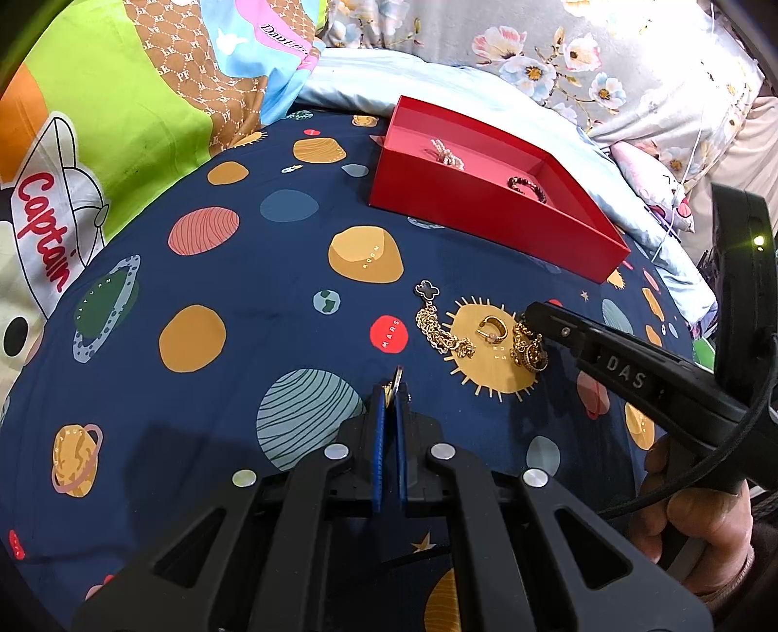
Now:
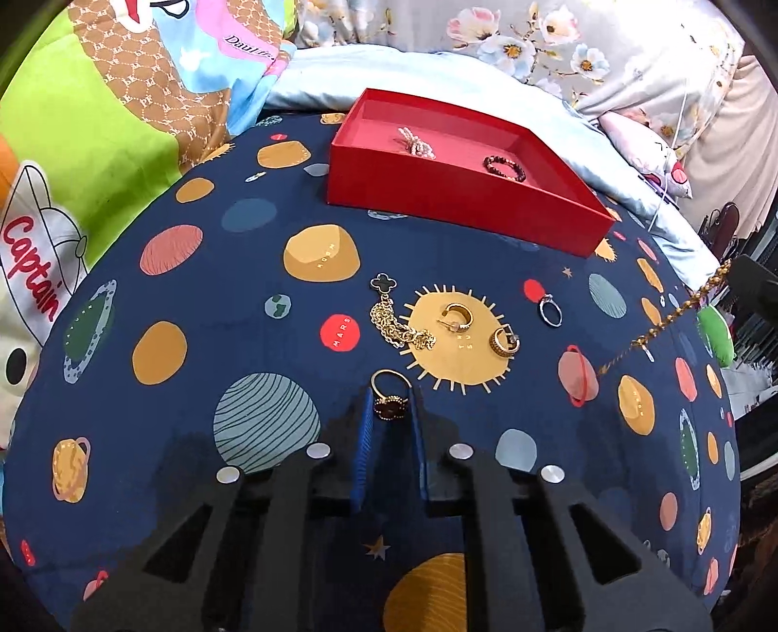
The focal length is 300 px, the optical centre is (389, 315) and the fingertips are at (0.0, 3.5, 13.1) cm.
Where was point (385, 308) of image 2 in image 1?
[429, 314]
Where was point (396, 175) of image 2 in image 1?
[435, 185]
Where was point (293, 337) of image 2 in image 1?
[343, 335]
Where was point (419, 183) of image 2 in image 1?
[456, 195]
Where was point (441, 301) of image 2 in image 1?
[479, 312]
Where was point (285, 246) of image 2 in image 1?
[330, 243]
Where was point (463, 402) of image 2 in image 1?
[499, 408]
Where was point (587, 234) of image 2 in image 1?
[601, 260]
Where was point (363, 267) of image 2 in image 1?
[407, 272]
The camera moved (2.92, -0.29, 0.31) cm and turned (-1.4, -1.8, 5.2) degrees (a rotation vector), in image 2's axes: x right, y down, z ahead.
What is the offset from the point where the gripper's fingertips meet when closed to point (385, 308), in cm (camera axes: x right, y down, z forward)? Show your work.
Match in image 1: (429, 314)
Lens distortion: small
With the camera's turn undone = (429, 314) rotated by (1.4, 1.8, -5.2) degrees = (438, 303)
Parallax in x = 438 - 385 = 53 px
Pixels from centre = 438 - 389 = 49 px
Depth = (focal length * move right - pixels from centre * move ahead) / parallax = (300 * 2.92 - 49 * 0.31) / 53 = (876 - 15.19) / 53 = 860.81 / 53 = 16.2 cm
Right of the camera = (x - centre x) * depth / focal length = (385 - 389) * 16.2 / 300 = -0.2 cm
Down from the camera = (y - centre y) * depth / focal length = (308 - 315) * 16.2 / 300 = -0.4 cm
From the fingertips = (right, down, depth) - fingertips = (-0.2, -0.4, 16.2) - (0.0, 3.5, 13.1) = (-0.2, -3.9, 3.1) cm
Between the fingers? no
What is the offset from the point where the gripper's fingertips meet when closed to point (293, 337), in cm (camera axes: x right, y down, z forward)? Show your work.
Match in image 1: (343, 335)
Lens distortion: small
With the camera's turn undone = (343, 335) rotated by (1.4, 1.8, -5.2) degrees = (354, 331)
Parallax in x = 354 - 293 = 61 px
Pixels from centre = 354 - 389 = -35 px
Depth = (focal length * move right - pixels from centre * move ahead) / parallax = (300 * 2.92 - (-35) * 0.31) / 61 = (876 - (-10.85)) / 61 = 886.85 / 61 = 14.5 cm
Right of the camera ~ -4.8 cm
Down from the camera ~ 1.1 cm
From the fingertips = (right, down, depth) - fingertips = (-4.8, 1.1, 14.5) - (0.0, 3.5, 13.1) = (-4.8, -2.4, 1.4) cm
Between the fingers? no
